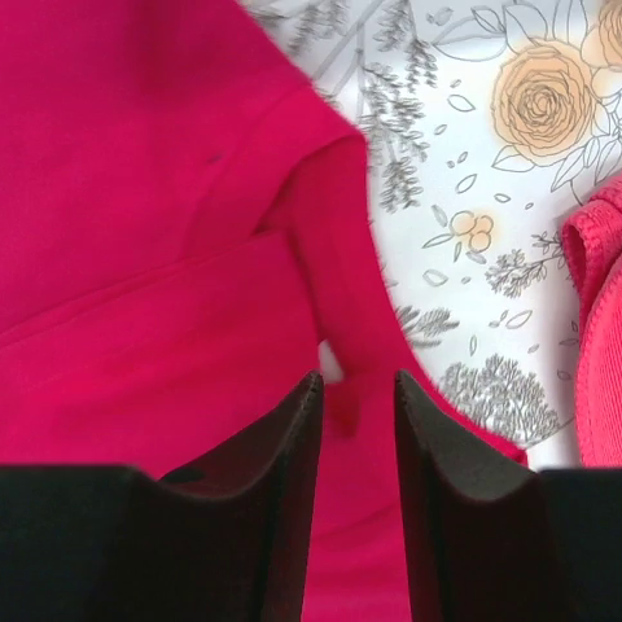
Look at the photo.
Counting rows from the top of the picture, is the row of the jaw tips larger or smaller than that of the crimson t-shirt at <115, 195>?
The row number is larger for the jaw tips.

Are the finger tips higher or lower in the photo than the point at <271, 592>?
In the photo, the finger tips appear higher than the point at <271, 592>.

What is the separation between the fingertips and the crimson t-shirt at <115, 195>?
The Euclidean distance from the gripper fingertips to the crimson t-shirt at <115, 195> is 0.100 meters.

